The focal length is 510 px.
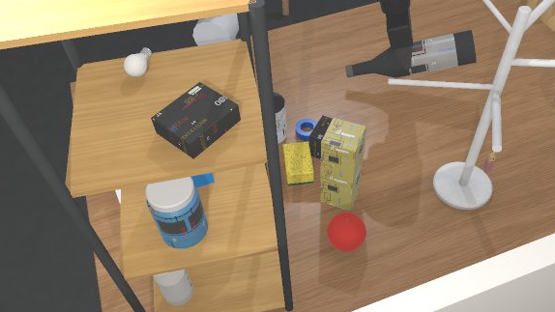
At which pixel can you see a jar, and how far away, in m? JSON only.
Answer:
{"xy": [177, 212], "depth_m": 0.713}

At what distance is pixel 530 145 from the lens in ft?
3.787

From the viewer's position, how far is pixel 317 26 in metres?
1.483

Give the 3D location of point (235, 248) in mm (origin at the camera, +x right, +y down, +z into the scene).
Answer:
(-63, 140, 781)

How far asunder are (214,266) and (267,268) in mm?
104

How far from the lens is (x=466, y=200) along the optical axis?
1054 millimetres

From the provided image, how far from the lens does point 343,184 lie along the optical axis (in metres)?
1.013

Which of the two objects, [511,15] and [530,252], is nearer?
[530,252]

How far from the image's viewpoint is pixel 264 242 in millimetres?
784

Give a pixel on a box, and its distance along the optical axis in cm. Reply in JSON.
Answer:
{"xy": [196, 119], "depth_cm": 62.2}

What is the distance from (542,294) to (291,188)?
73.2 centimetres

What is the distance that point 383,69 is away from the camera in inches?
48.27

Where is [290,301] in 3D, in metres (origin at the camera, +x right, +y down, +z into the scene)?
(0.023, 0.259, 0.912)

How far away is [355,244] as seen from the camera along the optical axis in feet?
3.184

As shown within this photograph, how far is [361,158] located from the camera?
101.3cm

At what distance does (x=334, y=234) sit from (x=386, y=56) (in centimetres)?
47.9

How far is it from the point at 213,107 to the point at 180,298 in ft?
1.482

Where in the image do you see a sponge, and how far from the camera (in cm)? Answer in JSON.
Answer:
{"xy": [298, 163], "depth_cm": 111.1}
